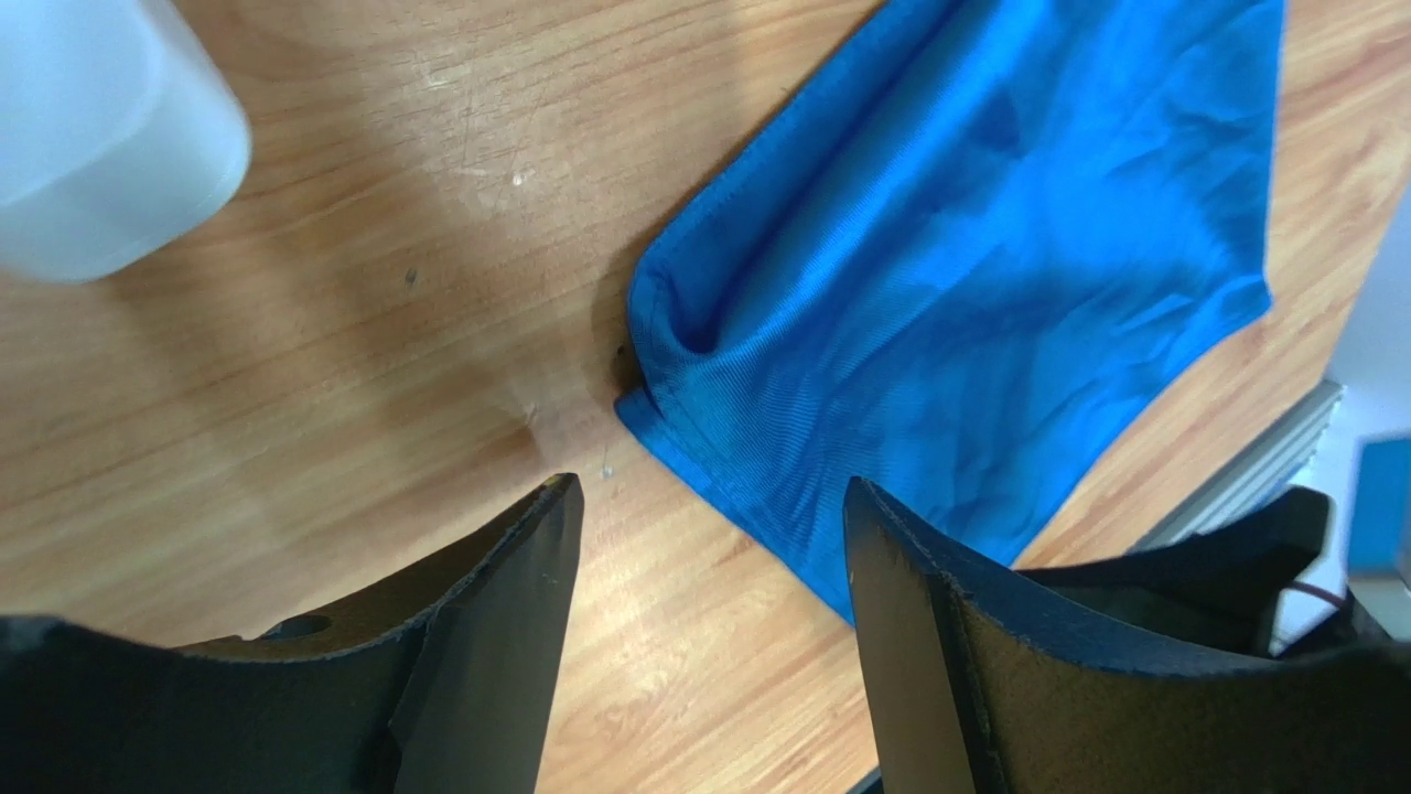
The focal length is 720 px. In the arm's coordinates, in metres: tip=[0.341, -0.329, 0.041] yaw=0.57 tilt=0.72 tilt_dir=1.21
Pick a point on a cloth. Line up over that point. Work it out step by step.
Cloth: at (962, 260)
Going straight down, the gripper lands at: (647, 441)
Error right in the picture ≈ 0.105 m
Error up in the picture ≈ 0.028 m
Picture right, in the arm's axes = (cos(yaw), sin(yaw)) = (cos(0.57), sin(0.57)) = (0.842, 0.540)
Picture up, in the arm's axes = (-sin(yaw), cos(yaw)) = (-0.540, 0.842)
Move = error right × picture right + error up × picture up = 0.105 × (0.842, 0.540) + 0.028 × (-0.540, 0.842) = (0.073, 0.080) m
New position = tip + move = (0.341, -0.329) + (0.073, 0.080) = (0.414, -0.249) m
Length of the move = √(0.073² + 0.080²) = 0.108 m
Lined up already (within 0.02 m)? 0.108 ≥ 0.02, so no
